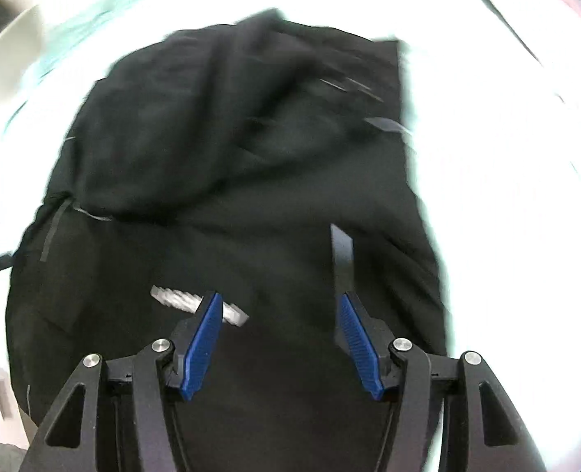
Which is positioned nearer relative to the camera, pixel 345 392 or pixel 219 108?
pixel 345 392

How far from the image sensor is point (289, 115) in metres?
0.207

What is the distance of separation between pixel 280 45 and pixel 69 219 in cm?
31.8

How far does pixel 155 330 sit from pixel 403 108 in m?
0.290

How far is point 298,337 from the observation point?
0.163 m

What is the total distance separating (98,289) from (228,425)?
0.175m

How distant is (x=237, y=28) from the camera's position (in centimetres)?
19.5

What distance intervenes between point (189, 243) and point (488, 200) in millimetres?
268

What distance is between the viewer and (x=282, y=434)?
0.141 m

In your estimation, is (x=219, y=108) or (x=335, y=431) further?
(x=219, y=108)

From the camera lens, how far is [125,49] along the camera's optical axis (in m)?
0.366

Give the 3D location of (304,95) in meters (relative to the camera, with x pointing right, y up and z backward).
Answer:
(0.013, 0.128, -0.206)

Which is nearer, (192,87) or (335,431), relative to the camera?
(335,431)

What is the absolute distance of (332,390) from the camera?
0.489 feet

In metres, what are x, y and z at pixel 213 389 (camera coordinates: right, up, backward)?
(-0.056, -0.113, -0.156)

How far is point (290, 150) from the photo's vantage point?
0.648 ft

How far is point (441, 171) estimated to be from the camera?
0.193m
